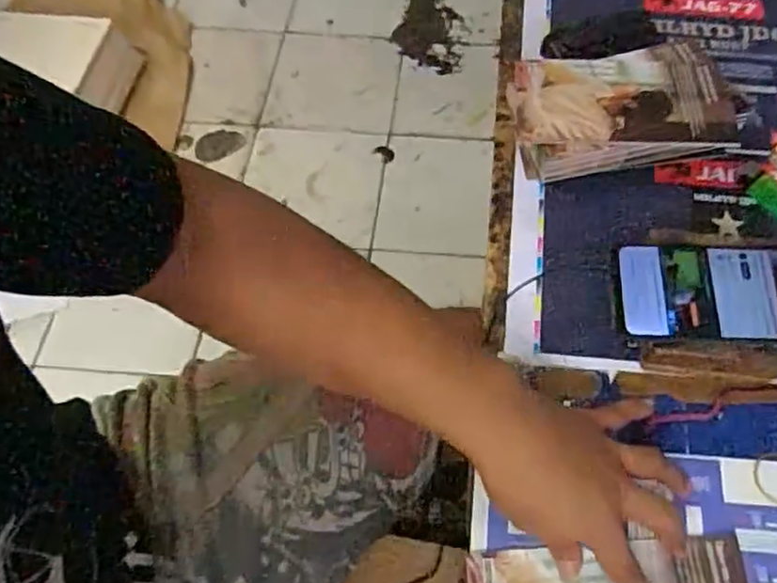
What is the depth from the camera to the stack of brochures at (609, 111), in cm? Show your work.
Edge pixels: (513, 126), (727, 85)
Actual size parallel to the image plane ≈ 18.7 cm
Size in the image = √((727 - 513)² + (126 - 85)²) = 218 px
Focal length ≈ 670 px
Depth = focal length × actual size / size in the image = 670 × 18.7 / 218 = 57.5 cm
